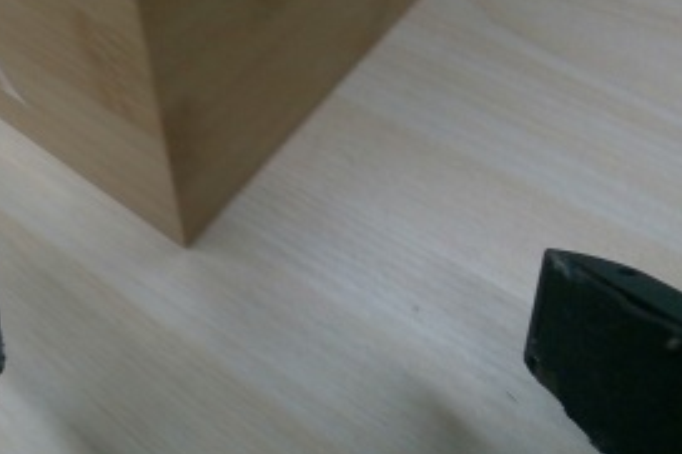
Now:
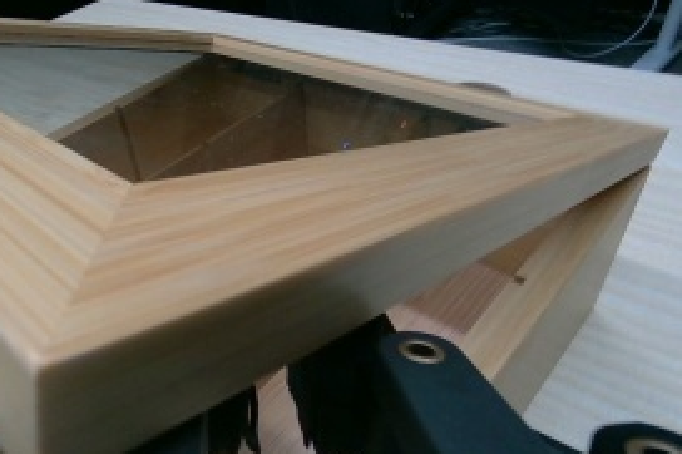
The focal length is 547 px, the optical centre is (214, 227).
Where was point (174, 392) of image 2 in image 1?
on the gripper
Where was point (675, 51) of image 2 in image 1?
out of view
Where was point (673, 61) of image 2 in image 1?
out of view
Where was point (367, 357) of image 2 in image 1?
on the gripper
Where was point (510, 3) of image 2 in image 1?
out of view
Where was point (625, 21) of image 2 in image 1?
out of view
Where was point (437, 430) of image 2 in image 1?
on the gripper
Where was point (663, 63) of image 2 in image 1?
out of view
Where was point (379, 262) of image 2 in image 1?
moved
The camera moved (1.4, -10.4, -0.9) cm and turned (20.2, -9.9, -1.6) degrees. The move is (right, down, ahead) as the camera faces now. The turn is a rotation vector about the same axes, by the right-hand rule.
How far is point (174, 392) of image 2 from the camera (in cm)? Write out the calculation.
In image 1: it moves with the camera, so can't triangulate
Depth by eye ≈ 5.7 cm
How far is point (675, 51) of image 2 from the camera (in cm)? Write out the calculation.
In image 1: out of view, so can't triangulate
Depth by eye ≈ 163.5 cm
